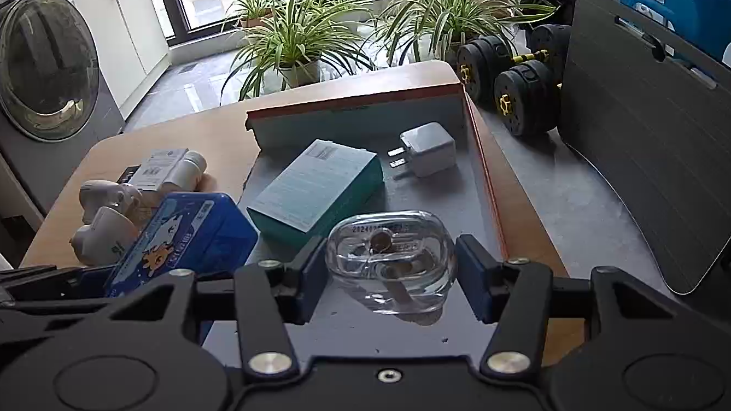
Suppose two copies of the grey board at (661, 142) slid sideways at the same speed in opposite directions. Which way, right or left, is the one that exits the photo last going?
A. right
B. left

B.

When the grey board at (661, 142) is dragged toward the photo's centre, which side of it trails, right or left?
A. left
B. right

B.

